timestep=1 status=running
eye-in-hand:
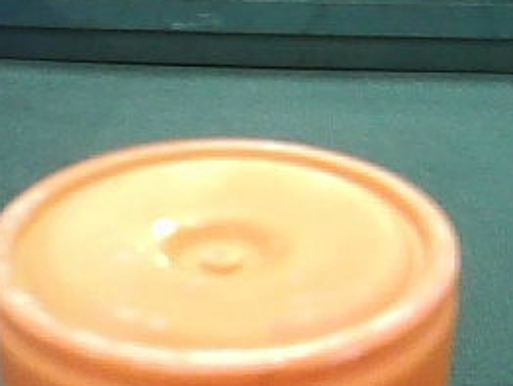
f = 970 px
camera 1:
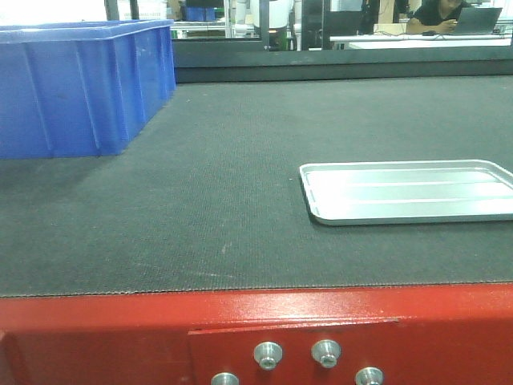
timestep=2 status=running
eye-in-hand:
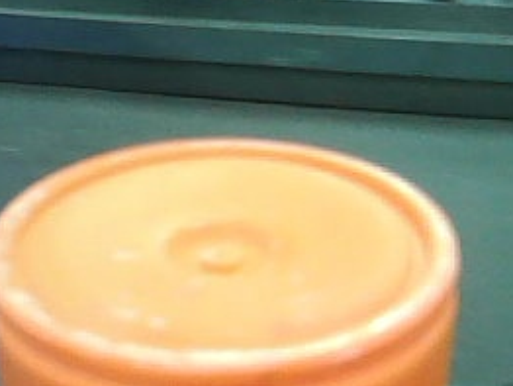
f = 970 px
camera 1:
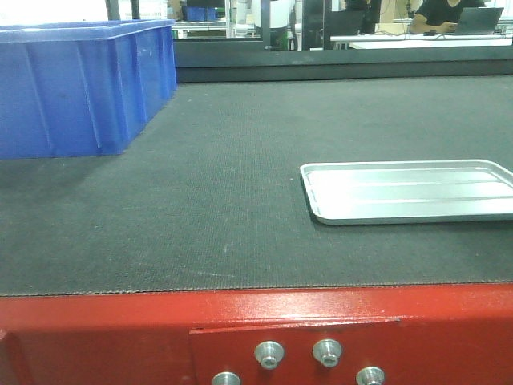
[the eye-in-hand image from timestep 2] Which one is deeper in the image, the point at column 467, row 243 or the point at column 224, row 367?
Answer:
the point at column 467, row 243
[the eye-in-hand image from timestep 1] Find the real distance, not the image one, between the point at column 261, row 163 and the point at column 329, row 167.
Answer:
7 mm
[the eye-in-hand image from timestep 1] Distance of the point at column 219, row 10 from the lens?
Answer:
1087 mm
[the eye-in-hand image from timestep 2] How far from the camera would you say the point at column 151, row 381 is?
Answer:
77 mm
